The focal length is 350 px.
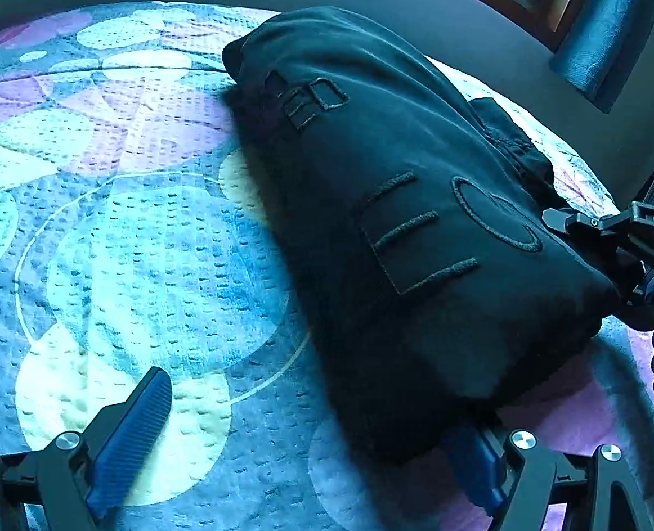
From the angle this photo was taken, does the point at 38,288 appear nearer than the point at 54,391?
No

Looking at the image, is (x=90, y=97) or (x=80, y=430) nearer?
(x=80, y=430)

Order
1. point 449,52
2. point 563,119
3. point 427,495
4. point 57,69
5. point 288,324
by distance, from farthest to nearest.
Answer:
point 563,119 > point 449,52 > point 57,69 > point 288,324 > point 427,495

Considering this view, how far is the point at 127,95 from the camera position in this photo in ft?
0.73

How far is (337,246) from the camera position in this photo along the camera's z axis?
0.12m

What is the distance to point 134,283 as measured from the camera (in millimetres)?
131

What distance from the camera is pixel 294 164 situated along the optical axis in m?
0.15

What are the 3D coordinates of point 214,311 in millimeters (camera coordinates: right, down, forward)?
(-45, 19, 136)

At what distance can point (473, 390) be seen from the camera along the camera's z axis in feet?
0.28

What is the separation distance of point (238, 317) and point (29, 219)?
0.12m

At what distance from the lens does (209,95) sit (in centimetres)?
25.7

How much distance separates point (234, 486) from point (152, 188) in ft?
0.50

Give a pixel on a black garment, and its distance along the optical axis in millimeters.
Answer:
[398,227], 103 millimeters

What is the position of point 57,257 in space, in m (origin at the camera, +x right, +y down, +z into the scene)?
(-0.120, -0.005, 0.122)

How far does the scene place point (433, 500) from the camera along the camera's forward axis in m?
0.11

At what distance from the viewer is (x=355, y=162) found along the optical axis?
11.9cm

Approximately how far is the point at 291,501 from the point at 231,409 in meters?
0.04

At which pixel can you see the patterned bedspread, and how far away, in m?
(99, 250), 0.133 m

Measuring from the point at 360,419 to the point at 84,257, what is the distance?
0.450 feet
